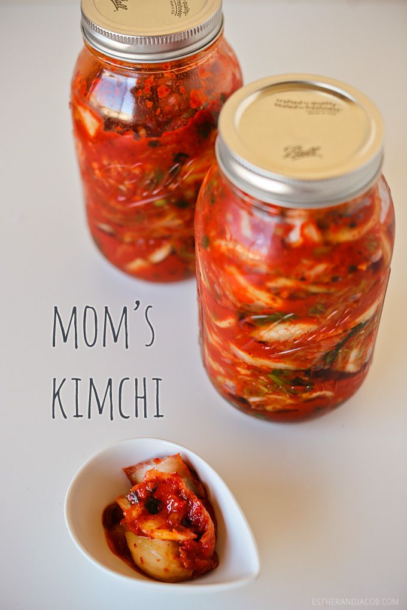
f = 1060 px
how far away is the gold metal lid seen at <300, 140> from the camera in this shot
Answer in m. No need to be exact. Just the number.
0.59
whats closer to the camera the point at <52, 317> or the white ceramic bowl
white ceramic bowl
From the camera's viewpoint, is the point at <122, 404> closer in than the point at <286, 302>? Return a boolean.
false
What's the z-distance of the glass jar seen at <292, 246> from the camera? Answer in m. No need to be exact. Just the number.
0.59
